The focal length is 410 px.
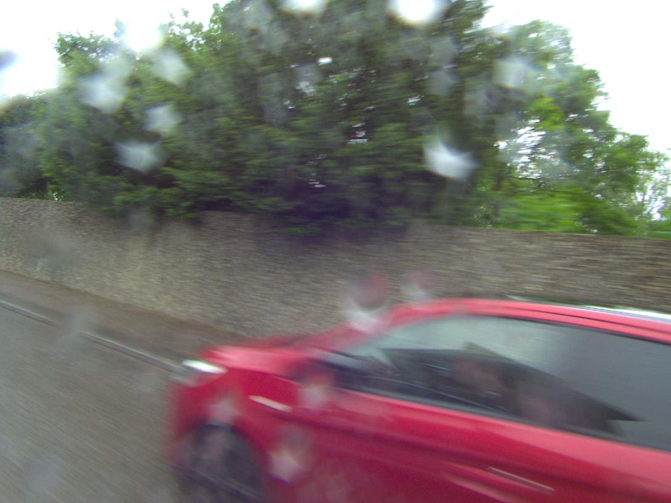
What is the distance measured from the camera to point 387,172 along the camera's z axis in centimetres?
506

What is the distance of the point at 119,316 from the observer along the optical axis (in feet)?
24.7

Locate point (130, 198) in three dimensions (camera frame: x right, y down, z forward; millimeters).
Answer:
(-4123, -1035, 8212)

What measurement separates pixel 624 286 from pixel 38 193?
59.5 ft

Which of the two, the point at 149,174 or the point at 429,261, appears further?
the point at 149,174

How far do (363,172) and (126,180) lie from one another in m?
5.95

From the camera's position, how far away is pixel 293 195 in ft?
21.5

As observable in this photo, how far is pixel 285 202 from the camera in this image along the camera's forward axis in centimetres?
633

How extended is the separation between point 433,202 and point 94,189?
691 centimetres

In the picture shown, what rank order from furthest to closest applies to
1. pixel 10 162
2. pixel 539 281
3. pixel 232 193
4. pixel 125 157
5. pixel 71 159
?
1. pixel 10 162
2. pixel 71 159
3. pixel 125 157
4. pixel 232 193
5. pixel 539 281

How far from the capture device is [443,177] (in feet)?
20.8

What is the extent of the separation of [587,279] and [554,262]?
0.40m

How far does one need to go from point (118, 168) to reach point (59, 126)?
1283 mm

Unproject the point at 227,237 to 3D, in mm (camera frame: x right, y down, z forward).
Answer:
(-2107, -260, 8023)

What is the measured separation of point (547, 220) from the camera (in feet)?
20.3

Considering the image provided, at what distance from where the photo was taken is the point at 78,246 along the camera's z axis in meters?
10.5

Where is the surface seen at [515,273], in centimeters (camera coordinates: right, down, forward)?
(231, 27, 542)

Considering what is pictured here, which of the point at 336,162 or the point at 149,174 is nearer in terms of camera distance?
the point at 336,162

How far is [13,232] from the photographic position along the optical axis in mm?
12355

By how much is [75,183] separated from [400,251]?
6891mm

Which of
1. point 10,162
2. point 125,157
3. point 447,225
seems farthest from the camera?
point 10,162

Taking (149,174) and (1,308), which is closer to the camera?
(1,308)

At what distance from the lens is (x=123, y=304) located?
30.1 ft
